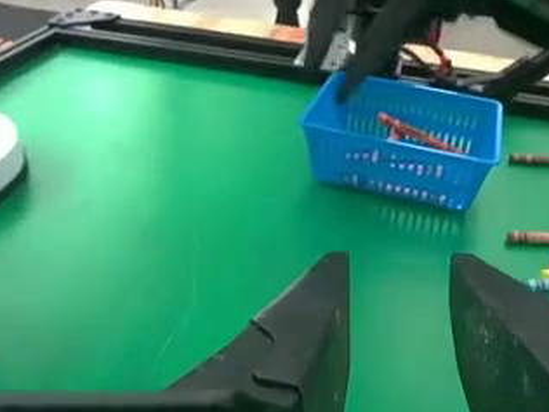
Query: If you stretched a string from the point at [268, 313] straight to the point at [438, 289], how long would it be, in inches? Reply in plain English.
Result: approx 12.0 in
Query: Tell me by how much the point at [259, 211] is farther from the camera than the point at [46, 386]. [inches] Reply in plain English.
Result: I'd say 4.8 in.
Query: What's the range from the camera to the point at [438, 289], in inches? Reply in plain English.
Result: Somewhere near 14.2 in.
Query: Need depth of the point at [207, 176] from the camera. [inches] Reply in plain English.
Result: Roughly 18.3 in from the viewpoint.
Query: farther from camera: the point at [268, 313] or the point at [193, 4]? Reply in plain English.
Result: Farther: the point at [193, 4]
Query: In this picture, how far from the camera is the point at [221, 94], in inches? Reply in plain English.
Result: About 23.0 in.
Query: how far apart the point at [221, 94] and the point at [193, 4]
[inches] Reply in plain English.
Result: approx 118.0 in
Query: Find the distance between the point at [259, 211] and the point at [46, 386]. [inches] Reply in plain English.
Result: 7.2 in
